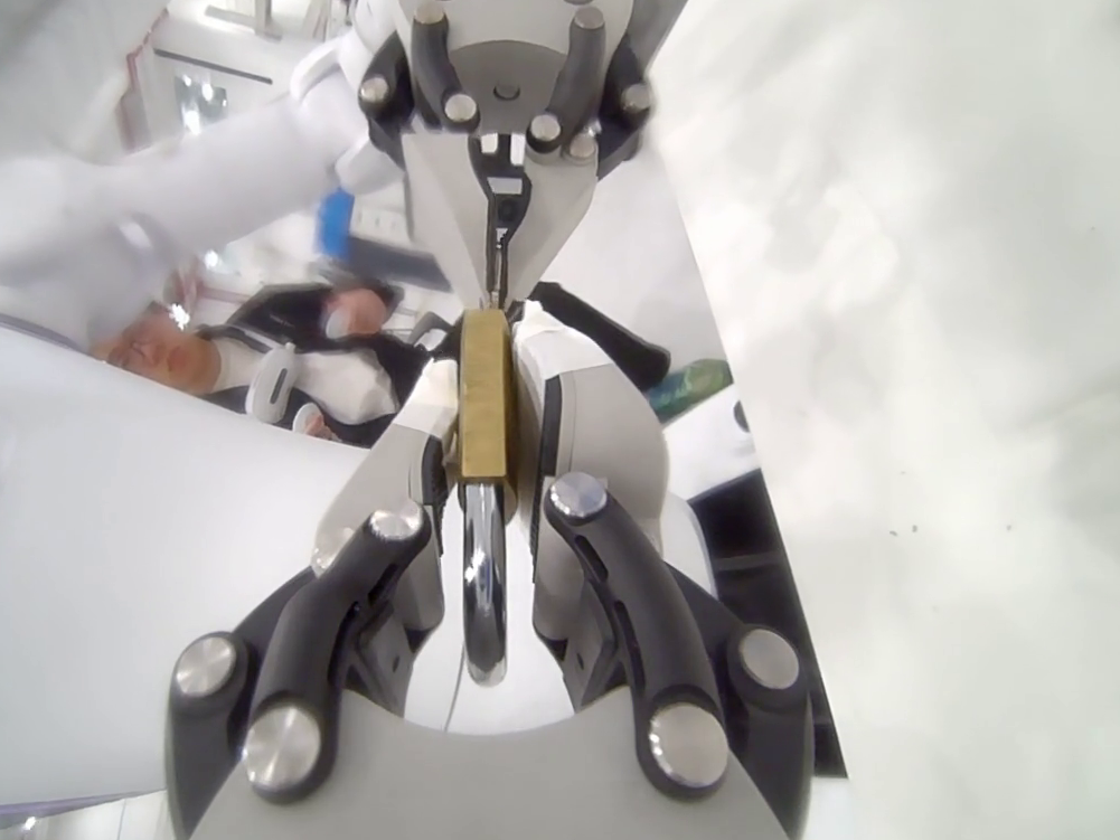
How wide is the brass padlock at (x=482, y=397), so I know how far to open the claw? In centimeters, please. ~1.1 centimeters
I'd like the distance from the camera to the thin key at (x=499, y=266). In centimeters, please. ~14.2 centimeters
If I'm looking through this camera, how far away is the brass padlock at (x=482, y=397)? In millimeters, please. ~104 millimeters
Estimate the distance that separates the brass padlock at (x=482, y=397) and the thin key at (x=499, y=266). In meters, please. ~0.050 meters
